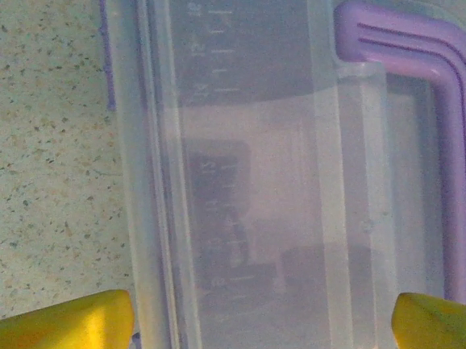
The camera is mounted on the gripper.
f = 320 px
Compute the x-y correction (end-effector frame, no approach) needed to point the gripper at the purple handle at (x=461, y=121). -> Right by 15.3cm, up by 1.2cm
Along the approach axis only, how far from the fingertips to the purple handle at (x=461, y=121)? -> About 17.5cm
